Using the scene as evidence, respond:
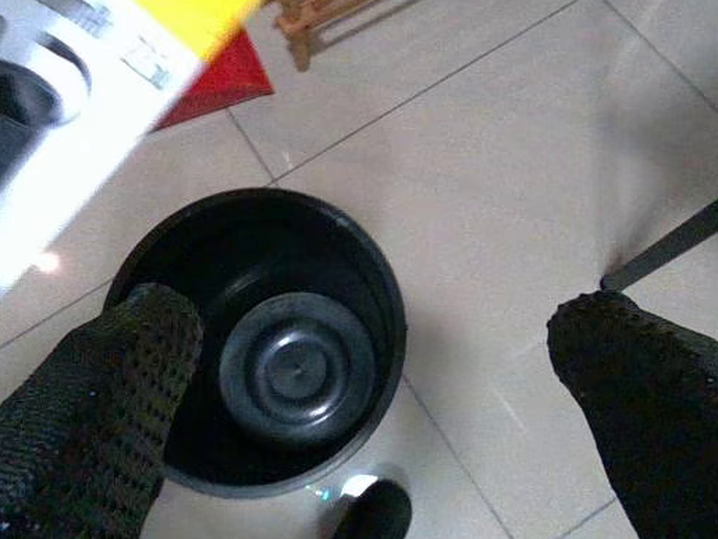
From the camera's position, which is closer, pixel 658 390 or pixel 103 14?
pixel 658 390

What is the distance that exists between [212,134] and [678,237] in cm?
56.9

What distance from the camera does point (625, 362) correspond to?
3.27 inches

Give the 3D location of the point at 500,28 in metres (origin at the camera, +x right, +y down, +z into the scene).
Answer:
(0.191, -0.326, 0.758)

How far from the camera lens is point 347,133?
2.434 feet

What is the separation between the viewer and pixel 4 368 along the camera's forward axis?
27.51 inches

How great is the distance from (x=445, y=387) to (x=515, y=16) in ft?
1.653

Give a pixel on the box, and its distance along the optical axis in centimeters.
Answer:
(57, 84), 18.8 centimeters

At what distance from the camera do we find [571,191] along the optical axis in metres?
0.696

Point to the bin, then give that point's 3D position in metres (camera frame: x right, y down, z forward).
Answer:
(267, 348), at (-0.106, 0.091, 0.652)

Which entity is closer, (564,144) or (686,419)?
(686,419)

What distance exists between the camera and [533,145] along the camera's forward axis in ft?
2.347

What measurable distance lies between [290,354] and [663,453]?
23.26 inches

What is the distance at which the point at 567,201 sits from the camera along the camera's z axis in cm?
69.3

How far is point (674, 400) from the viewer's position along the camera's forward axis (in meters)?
0.073

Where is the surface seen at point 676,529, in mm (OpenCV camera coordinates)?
(40, 33, 73)

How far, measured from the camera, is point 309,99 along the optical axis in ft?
2.492

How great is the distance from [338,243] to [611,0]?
550mm

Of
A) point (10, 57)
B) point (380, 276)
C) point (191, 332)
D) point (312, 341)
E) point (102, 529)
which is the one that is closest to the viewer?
point (102, 529)
